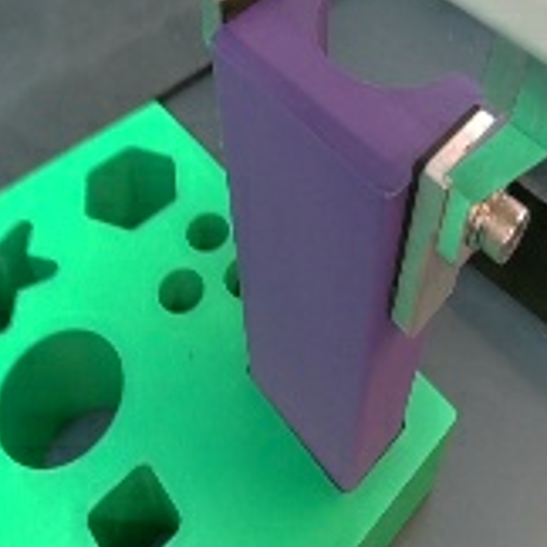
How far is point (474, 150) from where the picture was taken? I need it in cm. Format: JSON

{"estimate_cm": 10.1}

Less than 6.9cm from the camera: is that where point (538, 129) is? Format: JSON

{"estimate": false}

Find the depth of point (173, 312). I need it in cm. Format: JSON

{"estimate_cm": 27.9}

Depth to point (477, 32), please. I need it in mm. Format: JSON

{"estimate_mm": 483}

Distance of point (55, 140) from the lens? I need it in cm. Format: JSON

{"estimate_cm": 37.5}

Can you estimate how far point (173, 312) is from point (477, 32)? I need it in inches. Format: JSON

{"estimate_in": 14.3}

